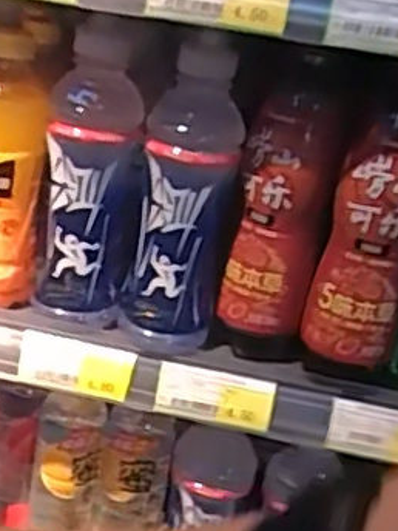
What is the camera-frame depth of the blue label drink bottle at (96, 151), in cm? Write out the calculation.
Edges: (103, 16), (80, 321)
True size parallel to the image plane: about 22.9 cm
Size in the image = sqrt((103 - 80)^2 + (321 - 16)^2) = 306 px
Focal length: about 880 px
Depth = focal length * true size / size in the image = 880 * 22.9 / 306 = 65.9 cm
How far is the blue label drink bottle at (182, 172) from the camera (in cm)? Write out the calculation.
Edges: (212, 32), (156, 349)
True size parallel to the image plane: about 23.7 cm
Size in the image = sqrt((212 - 156)^2 + (349 - 32)^2) = 322 px
Depth = focal length * true size / size in the image = 880 * 23.7 / 322 = 64.8 cm
